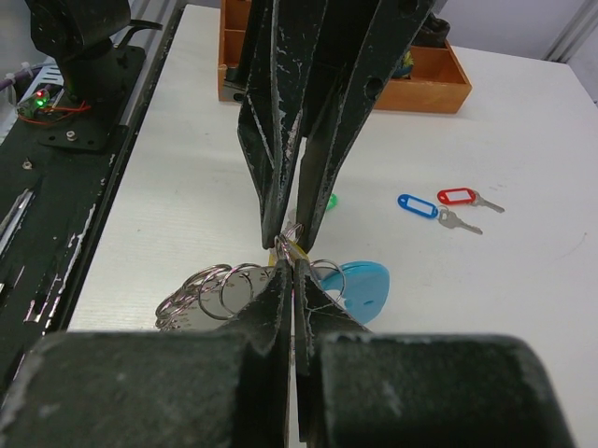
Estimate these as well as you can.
Coming at the red-tagged key at pixel 458,197 from the side opposite the gripper: is that from the right or left in the image?
Answer:
Right.
Which side edge of the image is the red-tagged key at pixel 458,197 close to, right or left?
Answer:
Right.
Facing the lens head-on, would the blue-tagged key at pixel 418,206 be off to your left or right?
Answer:
Left.
